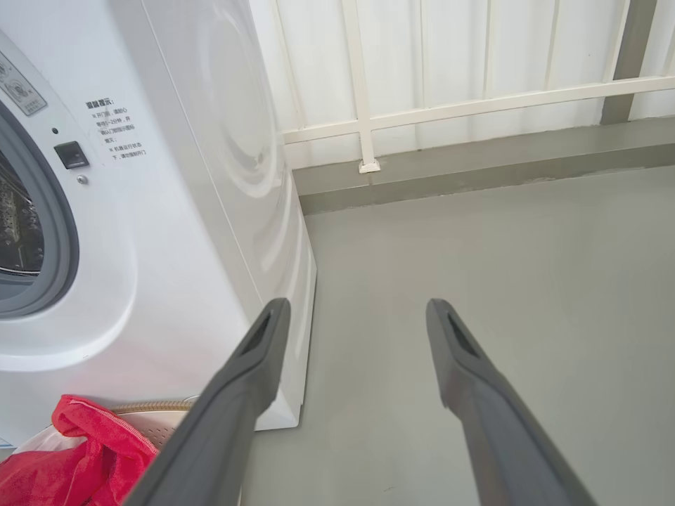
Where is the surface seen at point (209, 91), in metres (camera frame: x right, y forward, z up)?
(-0.139, 0.373, 0.177)

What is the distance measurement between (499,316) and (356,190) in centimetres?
61.5

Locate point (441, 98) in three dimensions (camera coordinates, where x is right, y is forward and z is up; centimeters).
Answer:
(34.5, 112.0, 51.4)

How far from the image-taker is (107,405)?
0.49m

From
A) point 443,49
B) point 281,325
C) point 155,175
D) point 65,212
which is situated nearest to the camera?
point 281,325

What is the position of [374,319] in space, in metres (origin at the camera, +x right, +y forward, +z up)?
(0.078, 0.713, -0.137)

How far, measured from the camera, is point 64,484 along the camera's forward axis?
42.0 cm

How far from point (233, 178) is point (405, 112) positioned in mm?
827

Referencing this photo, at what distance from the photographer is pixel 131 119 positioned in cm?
27.4

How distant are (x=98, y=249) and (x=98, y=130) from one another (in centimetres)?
14.5

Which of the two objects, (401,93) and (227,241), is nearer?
(227,241)

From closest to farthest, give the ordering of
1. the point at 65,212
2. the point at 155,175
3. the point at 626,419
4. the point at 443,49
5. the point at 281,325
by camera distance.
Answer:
the point at 281,325 < the point at 155,175 < the point at 65,212 < the point at 626,419 < the point at 443,49

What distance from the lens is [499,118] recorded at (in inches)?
47.28

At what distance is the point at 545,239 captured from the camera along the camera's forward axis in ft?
2.65

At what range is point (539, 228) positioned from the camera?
2.786ft

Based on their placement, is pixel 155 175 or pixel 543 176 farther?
pixel 543 176

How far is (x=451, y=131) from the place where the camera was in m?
1.24

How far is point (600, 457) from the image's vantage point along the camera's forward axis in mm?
428

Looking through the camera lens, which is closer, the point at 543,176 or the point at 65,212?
the point at 65,212

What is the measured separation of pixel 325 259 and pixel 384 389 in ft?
1.39

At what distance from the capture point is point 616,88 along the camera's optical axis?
1023 mm

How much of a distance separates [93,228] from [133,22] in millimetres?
203

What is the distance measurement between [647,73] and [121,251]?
4.880 ft
